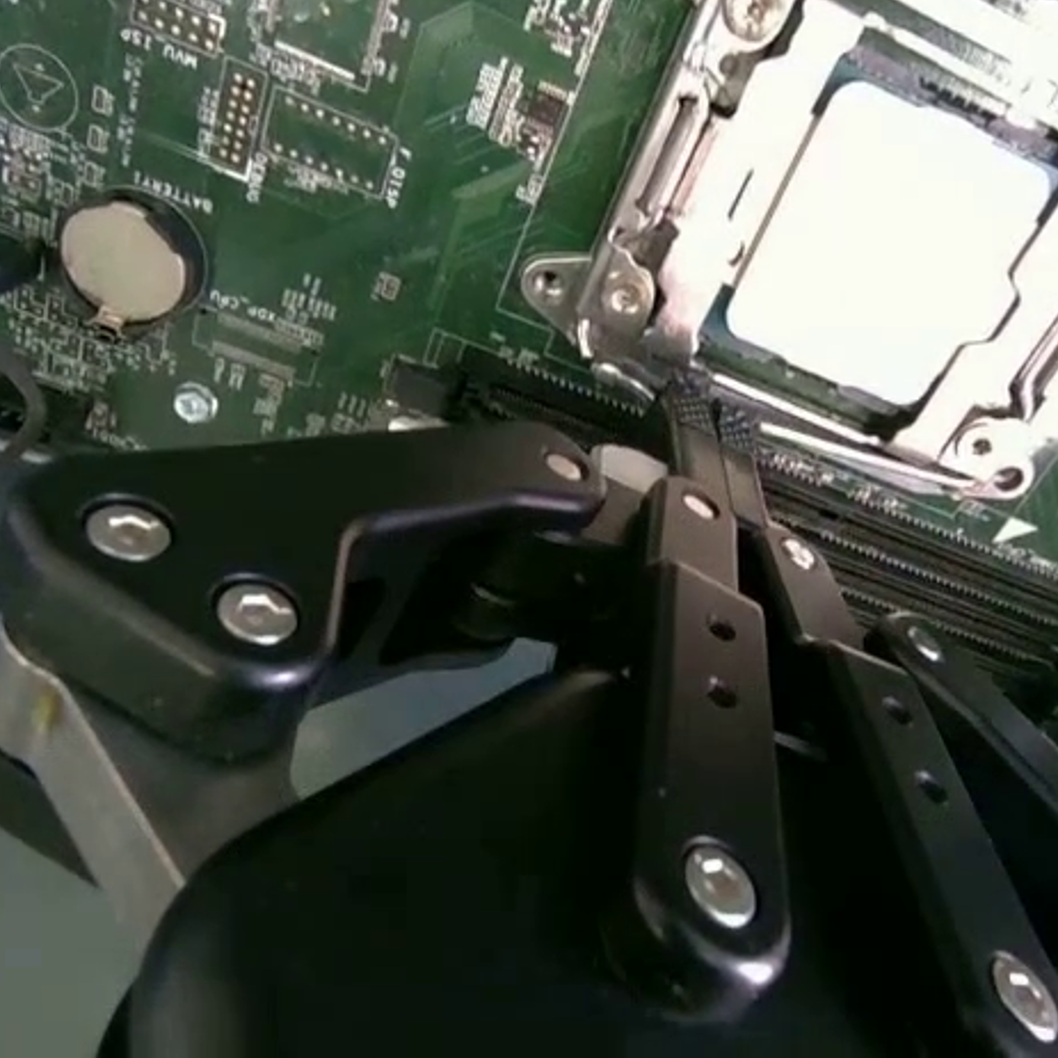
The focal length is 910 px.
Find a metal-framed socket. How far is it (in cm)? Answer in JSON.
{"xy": [650, 261], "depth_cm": 14.8}
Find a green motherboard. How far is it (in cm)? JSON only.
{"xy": [355, 215], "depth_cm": 14.9}
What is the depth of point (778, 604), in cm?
11.1
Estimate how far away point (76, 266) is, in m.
0.15
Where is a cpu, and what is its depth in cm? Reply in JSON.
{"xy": [901, 245], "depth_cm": 14.3}
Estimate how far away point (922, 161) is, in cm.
13.6
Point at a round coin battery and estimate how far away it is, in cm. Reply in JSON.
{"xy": [126, 261], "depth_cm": 14.7}
